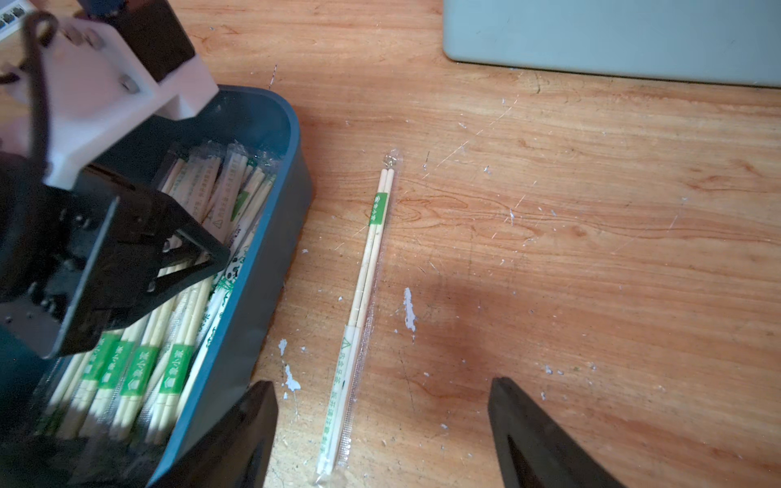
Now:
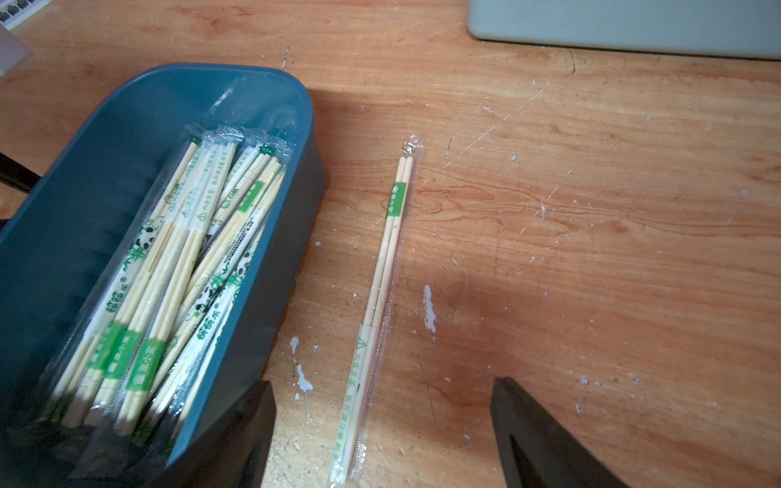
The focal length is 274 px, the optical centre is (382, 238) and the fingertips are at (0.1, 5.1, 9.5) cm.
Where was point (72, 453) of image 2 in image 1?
[70, 463]
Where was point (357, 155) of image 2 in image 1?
[342, 167]
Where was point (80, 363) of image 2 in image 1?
[74, 375]
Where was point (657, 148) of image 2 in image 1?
[611, 160]
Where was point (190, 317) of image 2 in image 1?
[181, 322]
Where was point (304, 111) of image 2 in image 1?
[291, 126]
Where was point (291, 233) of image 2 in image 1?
[279, 241]
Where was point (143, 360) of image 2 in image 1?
[137, 366]
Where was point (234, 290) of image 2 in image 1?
[223, 293]
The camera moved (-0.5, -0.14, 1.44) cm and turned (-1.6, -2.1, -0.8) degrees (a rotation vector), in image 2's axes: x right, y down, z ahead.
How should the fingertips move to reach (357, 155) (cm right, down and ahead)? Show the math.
In image 1: (342, 167)
Lens distortion: small
With the camera's turn undone = (342, 167) rotated by (1.6, 2.1, 0.8) degrees = (353, 159)
Shift in x = 353 - 357 = -4 px, too small to triangulate
Depth by eye ≈ 22.9 cm
Right of the camera ≈ -2.1 cm
Down from the camera ≈ -6.5 cm
From the fingertips = (right, down, depth) - fingertips = (-2.1, -6.5, 22.9) - (0.1, 5.1, 9.5) = (-2.2, -11.6, 13.4) cm
Between the fingers? no
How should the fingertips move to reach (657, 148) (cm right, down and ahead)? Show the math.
In image 1: (611, 160)
Lens distortion: small
With the camera's turn undone = (611, 160) rotated by (1.6, 2.1, 0.8) degrees = (632, 152)
Shift in x = 632 - 657 = -25 px
Pixels from centre = 632 - 382 = 250 px
Depth = (focal length × move right - pixels from centre × move ahead) / shift = (274 × (-0.5) - 250 × 1.44) / (-25) = (-137 - 360) / (-25) = -497 / (-25) = 19.9 cm
Right of the camera ≈ 20.0 cm
Down from the camera ≈ -6.1 cm
From the fingertips = (right, down, depth) - fingertips = (20.0, -6.1, 19.9) - (0.1, 5.1, 9.5) = (19.9, -11.2, 10.4) cm
Between the fingers? no
